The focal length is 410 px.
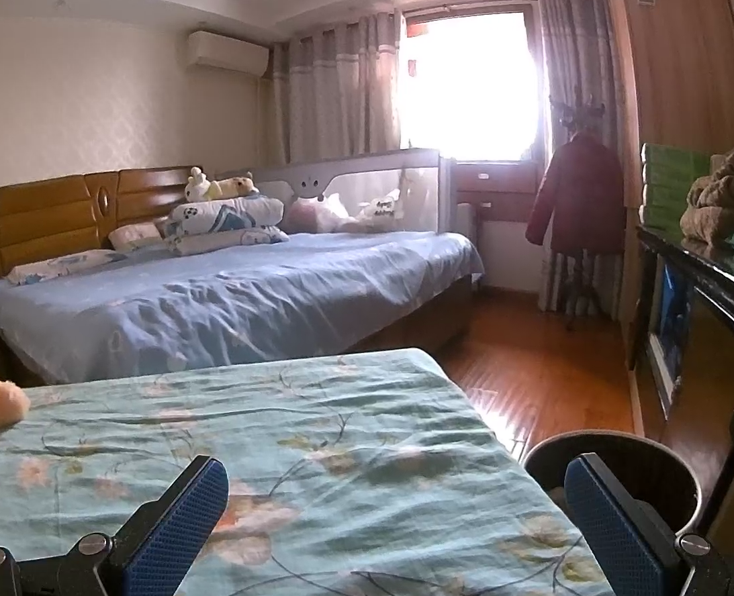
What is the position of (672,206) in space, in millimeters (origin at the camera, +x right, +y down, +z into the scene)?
(1201, -402, 1299)

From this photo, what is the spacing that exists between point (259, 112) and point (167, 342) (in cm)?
344.1

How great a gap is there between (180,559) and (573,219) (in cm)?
234.7

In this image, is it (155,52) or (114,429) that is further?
(155,52)

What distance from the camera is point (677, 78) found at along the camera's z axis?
124.6 centimetres

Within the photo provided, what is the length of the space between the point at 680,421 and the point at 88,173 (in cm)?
313.3

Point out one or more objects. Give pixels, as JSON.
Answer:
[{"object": "window", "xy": [467, 80]}]

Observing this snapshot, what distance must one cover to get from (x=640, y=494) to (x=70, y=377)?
38.40 inches

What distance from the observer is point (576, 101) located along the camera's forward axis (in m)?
2.164

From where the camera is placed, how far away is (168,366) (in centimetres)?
62.8

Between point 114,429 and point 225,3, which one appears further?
point 225,3

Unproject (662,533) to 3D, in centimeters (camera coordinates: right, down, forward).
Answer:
(6.1, 4.8, 5.9)

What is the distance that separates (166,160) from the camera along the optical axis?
9.092ft

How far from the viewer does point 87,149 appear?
2.188m

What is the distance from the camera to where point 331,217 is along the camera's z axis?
8.382 ft

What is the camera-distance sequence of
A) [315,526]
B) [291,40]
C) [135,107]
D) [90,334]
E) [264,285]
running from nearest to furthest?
[315,526] → [90,334] → [264,285] → [135,107] → [291,40]

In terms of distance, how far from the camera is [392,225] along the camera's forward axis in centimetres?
229.1

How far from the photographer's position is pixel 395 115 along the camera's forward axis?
287.4 centimetres
